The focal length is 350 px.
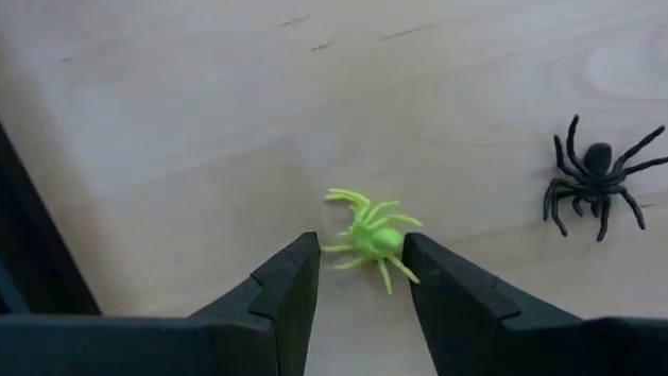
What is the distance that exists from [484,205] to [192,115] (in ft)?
0.269

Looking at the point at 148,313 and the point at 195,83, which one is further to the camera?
the point at 148,313

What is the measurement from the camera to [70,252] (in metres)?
0.112

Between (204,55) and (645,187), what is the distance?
0.379ft

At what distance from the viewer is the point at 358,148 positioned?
0.296ft

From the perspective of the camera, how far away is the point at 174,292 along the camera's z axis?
0.110m

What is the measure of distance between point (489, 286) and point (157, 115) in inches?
3.70

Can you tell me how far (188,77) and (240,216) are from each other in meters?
0.040

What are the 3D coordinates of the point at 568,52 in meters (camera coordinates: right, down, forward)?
(0.054, -0.031, 0.078)

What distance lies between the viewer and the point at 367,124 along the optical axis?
0.290 ft

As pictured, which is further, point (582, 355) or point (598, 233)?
point (598, 233)

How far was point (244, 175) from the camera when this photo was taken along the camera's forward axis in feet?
0.317

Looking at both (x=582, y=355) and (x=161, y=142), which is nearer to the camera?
(x=582, y=355)

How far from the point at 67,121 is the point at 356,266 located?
3.70 inches

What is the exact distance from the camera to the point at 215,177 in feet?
0.322

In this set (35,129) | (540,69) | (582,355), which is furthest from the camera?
(35,129)

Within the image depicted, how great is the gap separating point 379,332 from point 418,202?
4.3 centimetres

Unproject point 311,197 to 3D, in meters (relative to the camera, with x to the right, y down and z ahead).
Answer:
(-0.006, 0.003, 0.096)

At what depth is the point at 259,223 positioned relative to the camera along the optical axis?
0.100 m

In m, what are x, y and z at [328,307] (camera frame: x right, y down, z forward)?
(-0.002, 0.037, 0.105)

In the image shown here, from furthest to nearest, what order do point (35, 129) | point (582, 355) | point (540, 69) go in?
1. point (35, 129)
2. point (540, 69)
3. point (582, 355)

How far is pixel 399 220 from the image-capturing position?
94 millimetres

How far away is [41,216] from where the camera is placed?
109mm
